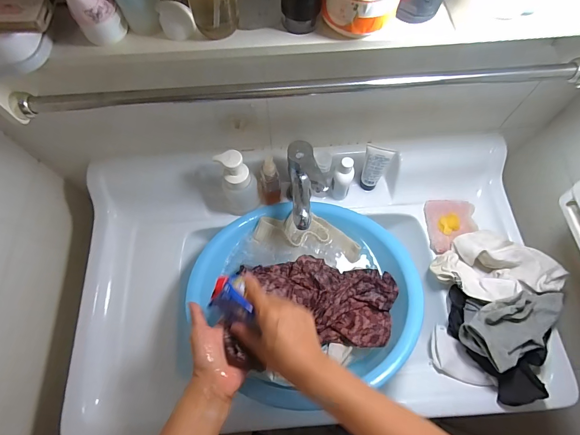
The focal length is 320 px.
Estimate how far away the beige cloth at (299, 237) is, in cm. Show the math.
Edge pixels: (257, 224), (360, 248)
Real size: about 20.7 cm
Size in pixels = sqrt((360 - 257)^2 + (248 - 224)^2) = 106 px
Distance = focal length * real size / size in pixels = 320 * 20.7 / 106 = 62.5 cm
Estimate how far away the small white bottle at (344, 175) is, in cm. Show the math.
Edge pixels: (348, 156), (337, 200)
Real size: about 8.7 cm
Size in pixels = sqrt((348 - 337)^2 + (200 - 156)^2) = 45 px
Distance = focal length * real size / size in pixels = 320 * 8.7 / 45 = 61.9 cm
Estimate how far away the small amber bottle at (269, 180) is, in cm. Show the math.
Edge pixels: (267, 156), (273, 204)
Real size: about 9.1 cm
Size in pixels = sqrt((273 - 267)^2 + (204 - 156)^2) = 48 px
Distance = focal length * real size / size in pixels = 320 * 9.1 / 48 = 60.7 cm
